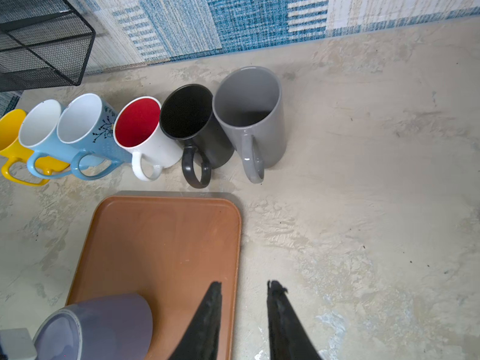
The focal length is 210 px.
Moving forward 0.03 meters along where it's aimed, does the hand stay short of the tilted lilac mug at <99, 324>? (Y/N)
Y.
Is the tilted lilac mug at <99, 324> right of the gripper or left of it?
Pretty sure it's left.
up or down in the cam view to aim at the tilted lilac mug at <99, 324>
Looks like down.
